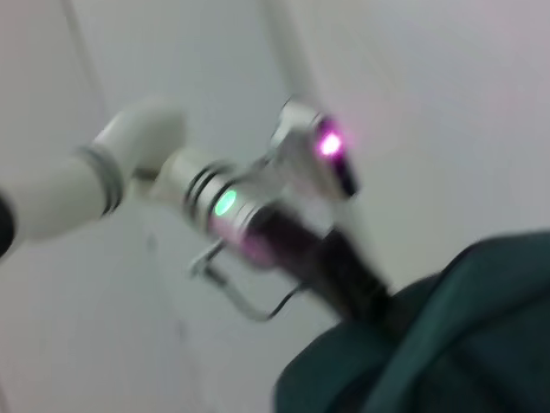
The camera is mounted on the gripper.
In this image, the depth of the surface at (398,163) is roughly 1.14 m.
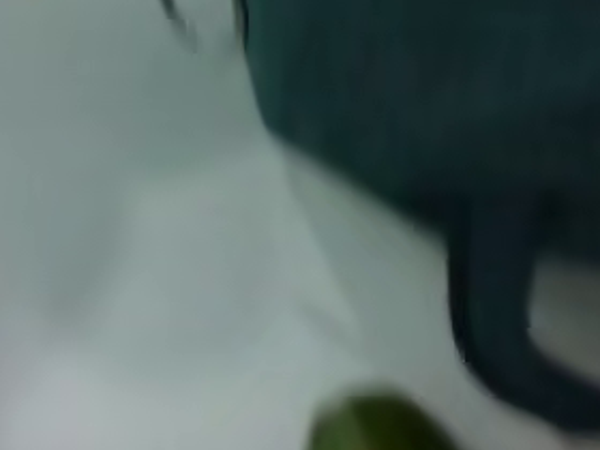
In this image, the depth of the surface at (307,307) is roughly 0.34 m.
